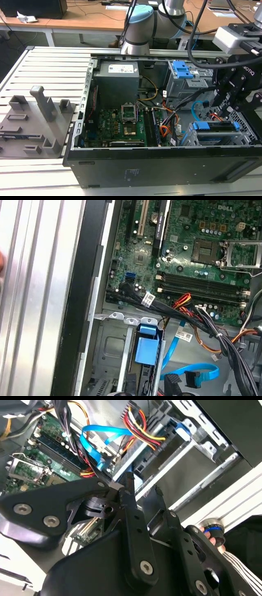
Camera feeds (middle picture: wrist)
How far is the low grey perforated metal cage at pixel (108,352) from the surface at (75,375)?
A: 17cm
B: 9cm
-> A
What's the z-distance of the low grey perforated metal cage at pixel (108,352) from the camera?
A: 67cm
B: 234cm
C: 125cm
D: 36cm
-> D
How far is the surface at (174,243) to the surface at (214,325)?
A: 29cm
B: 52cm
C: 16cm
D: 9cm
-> C
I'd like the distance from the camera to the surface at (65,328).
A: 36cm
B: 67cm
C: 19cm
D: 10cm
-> C
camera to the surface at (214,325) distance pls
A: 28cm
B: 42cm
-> A
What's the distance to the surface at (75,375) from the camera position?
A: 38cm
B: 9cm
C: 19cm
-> C
